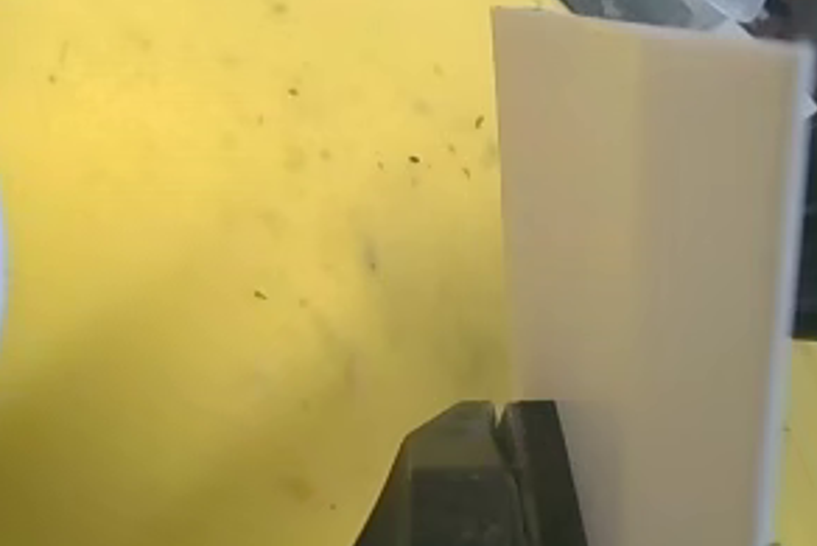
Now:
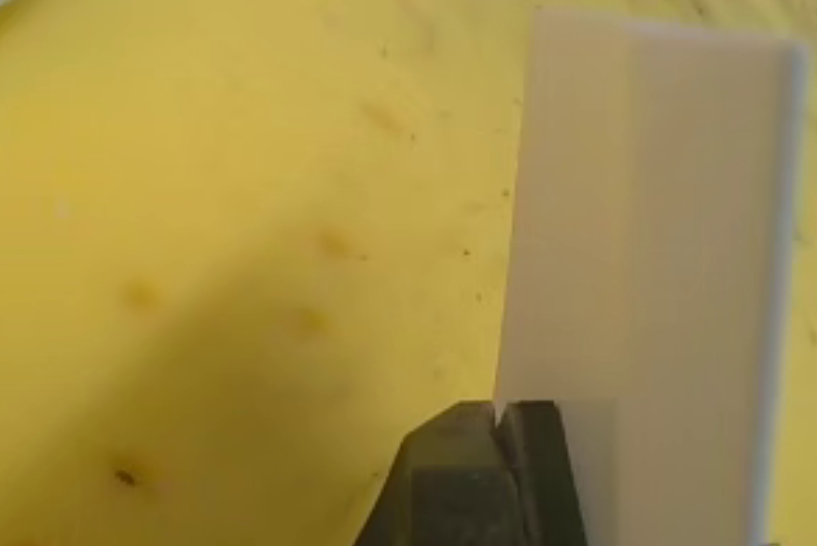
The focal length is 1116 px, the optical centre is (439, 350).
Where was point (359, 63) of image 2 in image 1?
[280, 427]
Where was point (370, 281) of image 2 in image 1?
out of view
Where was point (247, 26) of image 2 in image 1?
[164, 413]
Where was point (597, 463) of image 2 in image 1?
on the gripper
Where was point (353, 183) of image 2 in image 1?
out of view
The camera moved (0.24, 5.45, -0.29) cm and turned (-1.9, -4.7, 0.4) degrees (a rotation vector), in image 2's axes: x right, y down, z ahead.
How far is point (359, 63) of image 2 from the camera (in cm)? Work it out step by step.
In image 1: (280, 427)
Lens distortion: small
Corrected for the turn = (280, 427) rotated by (1.9, 4.7, -0.4) degrees = (373, 390)
Parallax in y = 390 - 63 = 327 px
Pixels from centre = 390 - 350 = 40 px
Depth = (focal length × move down - pixels from centre × move ahead) / parallax = (1116 × 5.45 - 40 × (-0.29)) / 327 = (6082.2 - (-11.6)) / 327 = 6093.8 / 327 = 18.6 cm
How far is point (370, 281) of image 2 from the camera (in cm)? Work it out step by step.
In image 1: out of view, so can't triangulate
Depth by eye ≈ 15.5 cm
